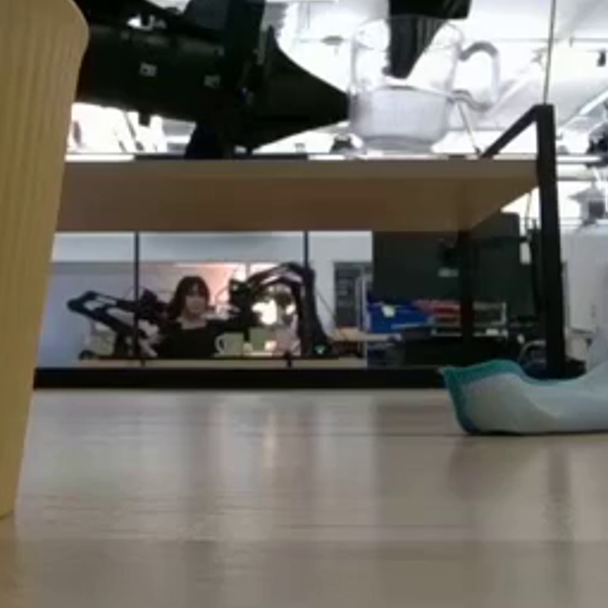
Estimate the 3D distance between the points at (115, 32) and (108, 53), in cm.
1.6
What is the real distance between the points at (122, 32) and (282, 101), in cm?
11.3
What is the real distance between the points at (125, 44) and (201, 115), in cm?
6.7
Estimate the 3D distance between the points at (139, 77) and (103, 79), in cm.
2.5
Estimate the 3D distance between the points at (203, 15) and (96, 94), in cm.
9.0
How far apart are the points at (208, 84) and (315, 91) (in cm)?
7.5
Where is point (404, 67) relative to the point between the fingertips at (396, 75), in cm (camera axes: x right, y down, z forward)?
0.3, -0.3, -0.8
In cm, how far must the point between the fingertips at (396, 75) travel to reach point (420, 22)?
3.8
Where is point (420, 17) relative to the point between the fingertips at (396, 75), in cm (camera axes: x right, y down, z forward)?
1.2, -3.4, -2.0
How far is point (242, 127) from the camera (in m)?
0.53
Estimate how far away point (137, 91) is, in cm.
50.8
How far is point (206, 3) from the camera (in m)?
0.54
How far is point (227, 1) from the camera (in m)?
0.44
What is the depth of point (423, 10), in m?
0.53
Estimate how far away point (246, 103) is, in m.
0.54
